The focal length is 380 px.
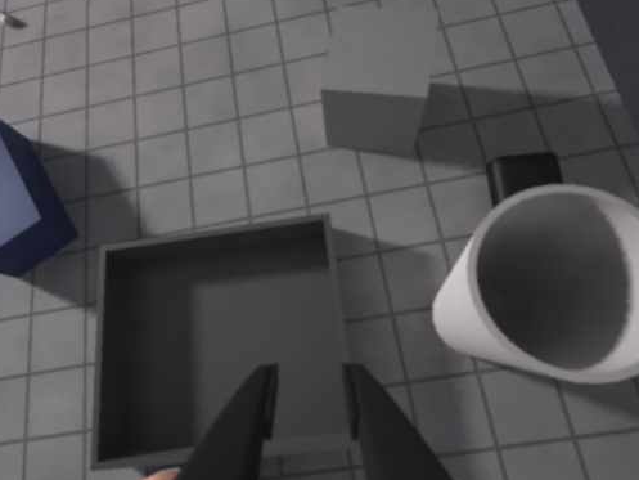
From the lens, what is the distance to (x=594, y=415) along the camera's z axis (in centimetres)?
21.4

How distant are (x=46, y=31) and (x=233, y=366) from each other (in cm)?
34.0

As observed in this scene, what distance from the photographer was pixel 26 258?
25.8cm

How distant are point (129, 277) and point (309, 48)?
219 millimetres

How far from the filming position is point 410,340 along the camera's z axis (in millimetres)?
234

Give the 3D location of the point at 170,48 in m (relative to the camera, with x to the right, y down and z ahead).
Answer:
(-0.124, -0.158, 0.320)

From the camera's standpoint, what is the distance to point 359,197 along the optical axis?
10.45 inches

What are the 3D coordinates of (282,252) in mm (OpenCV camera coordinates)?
(-25, 9, 255)

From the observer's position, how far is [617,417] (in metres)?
0.213

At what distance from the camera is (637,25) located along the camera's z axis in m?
1.341

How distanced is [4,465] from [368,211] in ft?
0.940

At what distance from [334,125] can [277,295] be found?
117mm

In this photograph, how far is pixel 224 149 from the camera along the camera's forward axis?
0.286 metres

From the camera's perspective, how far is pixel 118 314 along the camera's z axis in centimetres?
24.3

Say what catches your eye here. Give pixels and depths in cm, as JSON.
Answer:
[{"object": "tray", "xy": [214, 335], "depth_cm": 24.1}, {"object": "plug", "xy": [521, 174], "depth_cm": 24.1}, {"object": "cup", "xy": [566, 287], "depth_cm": 18.0}]
